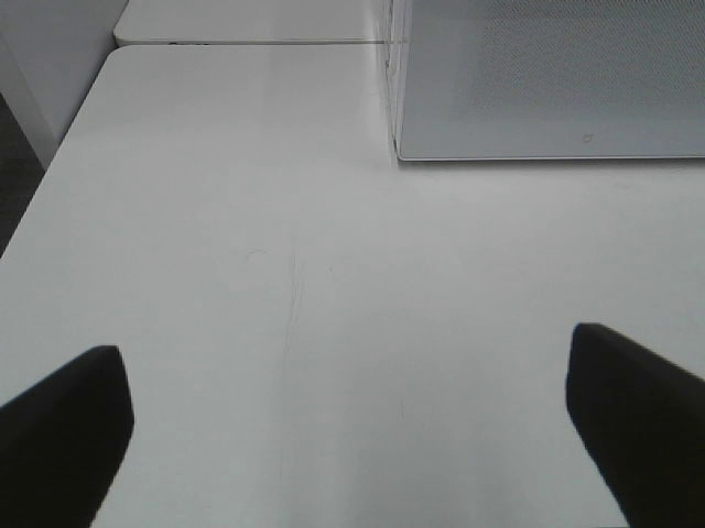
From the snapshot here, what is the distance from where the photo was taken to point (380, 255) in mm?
471

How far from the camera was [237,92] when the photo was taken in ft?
2.081

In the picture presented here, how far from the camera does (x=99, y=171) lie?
544 mm

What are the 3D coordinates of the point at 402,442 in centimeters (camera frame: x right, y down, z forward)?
(3.5, 13.5, 36.4)

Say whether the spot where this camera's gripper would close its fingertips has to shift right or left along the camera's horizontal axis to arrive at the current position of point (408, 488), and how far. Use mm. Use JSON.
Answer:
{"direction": "right", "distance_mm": 36}

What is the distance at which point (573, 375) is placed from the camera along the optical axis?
120 mm

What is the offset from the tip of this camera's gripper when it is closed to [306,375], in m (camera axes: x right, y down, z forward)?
(-0.032, 0.067, 0.276)

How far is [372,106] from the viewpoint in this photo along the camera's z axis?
0.616 m

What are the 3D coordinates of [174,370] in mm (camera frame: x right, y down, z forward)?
(-129, 95, 400)

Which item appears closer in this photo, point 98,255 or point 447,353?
point 447,353

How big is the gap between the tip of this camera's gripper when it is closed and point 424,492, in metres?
0.260

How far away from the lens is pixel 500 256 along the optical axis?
469mm

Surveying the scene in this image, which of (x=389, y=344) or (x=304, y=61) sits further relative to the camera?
(x=304, y=61)

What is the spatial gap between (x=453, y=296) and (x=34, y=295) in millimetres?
339

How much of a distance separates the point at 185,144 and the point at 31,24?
177 mm

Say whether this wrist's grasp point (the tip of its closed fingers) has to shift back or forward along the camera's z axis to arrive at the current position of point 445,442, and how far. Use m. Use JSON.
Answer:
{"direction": "forward", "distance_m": 0.243}

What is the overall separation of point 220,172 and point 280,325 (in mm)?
194

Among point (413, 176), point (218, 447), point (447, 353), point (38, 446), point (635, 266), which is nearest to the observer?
point (38, 446)

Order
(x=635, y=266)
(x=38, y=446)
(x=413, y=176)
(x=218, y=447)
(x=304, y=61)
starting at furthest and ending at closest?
(x=304, y=61), (x=413, y=176), (x=635, y=266), (x=218, y=447), (x=38, y=446)

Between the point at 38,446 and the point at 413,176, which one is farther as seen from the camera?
the point at 413,176

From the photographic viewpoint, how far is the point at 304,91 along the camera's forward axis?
635 millimetres

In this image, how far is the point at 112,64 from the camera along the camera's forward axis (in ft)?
2.214

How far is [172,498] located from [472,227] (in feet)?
1.045

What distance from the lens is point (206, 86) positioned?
2.110 feet

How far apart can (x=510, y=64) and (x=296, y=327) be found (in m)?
0.277

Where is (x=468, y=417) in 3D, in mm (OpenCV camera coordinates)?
(81, 122, 375)

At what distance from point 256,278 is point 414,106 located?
0.204 metres
